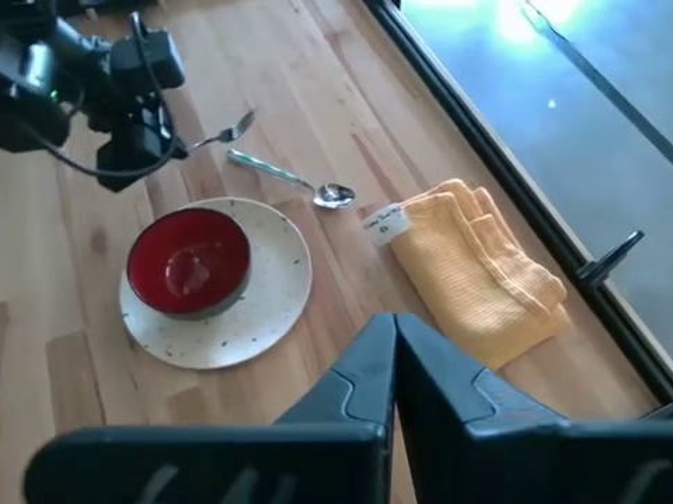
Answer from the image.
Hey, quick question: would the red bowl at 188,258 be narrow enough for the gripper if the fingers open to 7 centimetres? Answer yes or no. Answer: No.
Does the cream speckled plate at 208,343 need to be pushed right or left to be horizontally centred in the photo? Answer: right
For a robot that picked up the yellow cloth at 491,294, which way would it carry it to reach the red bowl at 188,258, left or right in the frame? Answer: left
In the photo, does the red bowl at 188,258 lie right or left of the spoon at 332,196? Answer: left
